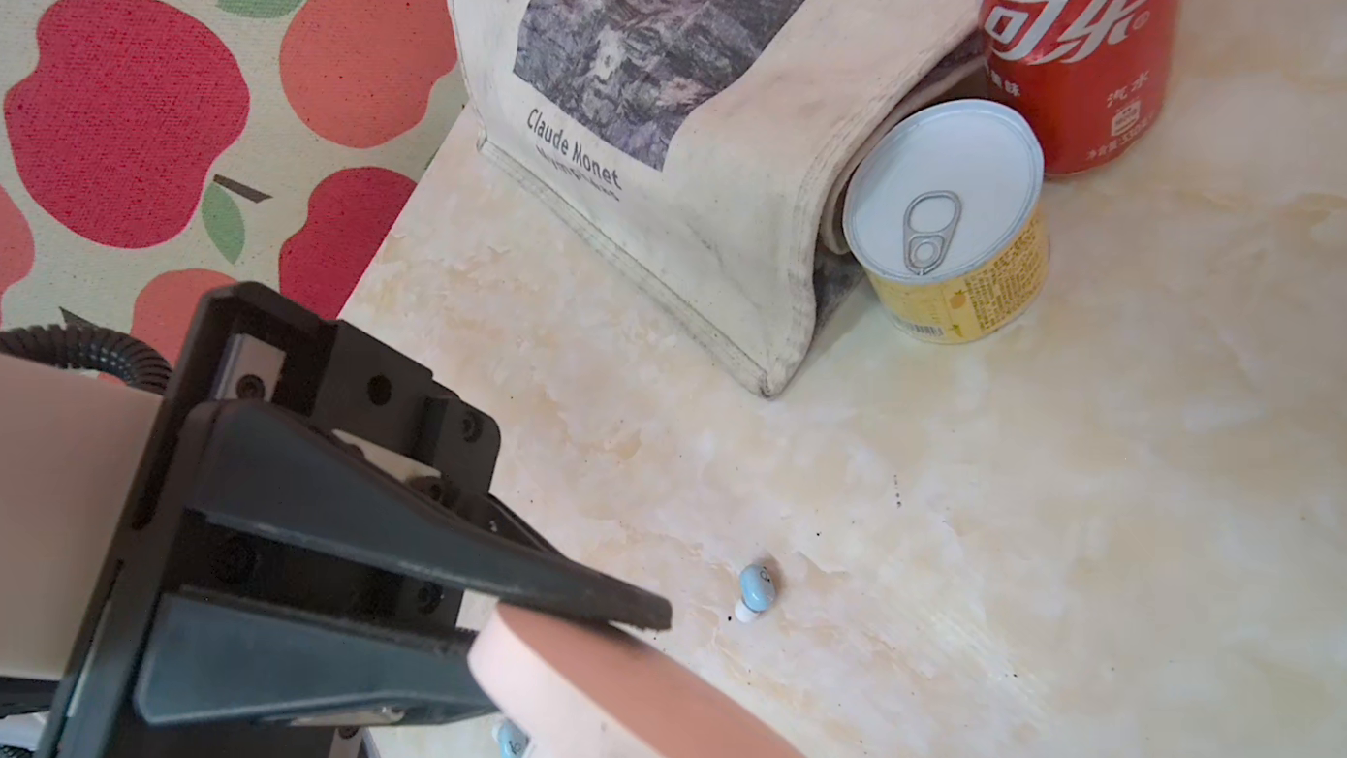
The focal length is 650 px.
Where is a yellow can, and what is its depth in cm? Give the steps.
Pixel: (941, 215)
Edge pixels: (903, 121), (1014, 318)
Apparent span = sqrt((1014 - 903)^2 + (318 - 121)^2) = 226 px
Physical span: about 9.2 cm
Distance = focal length * physical span / apparent span = 650 * 9.2 / 226 = 26.5 cm
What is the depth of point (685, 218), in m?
0.336
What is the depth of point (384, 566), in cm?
10.2
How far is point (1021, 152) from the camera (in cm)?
25.0
